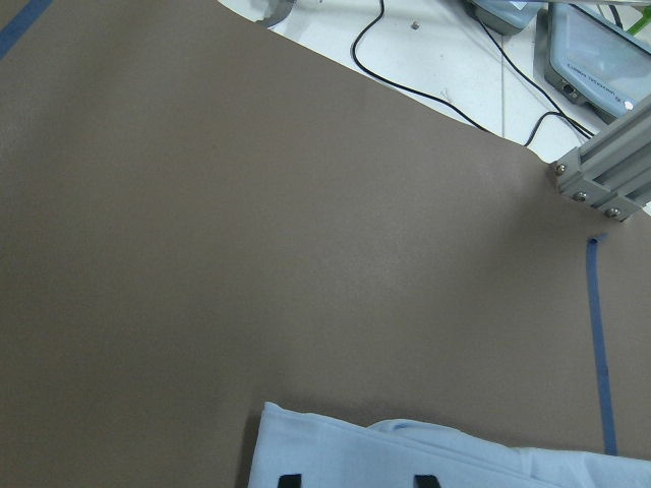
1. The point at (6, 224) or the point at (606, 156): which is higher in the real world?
Of the point at (6, 224) and the point at (606, 156), the point at (606, 156) is higher.
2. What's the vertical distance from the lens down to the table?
The camera is 22.1 cm above the table.
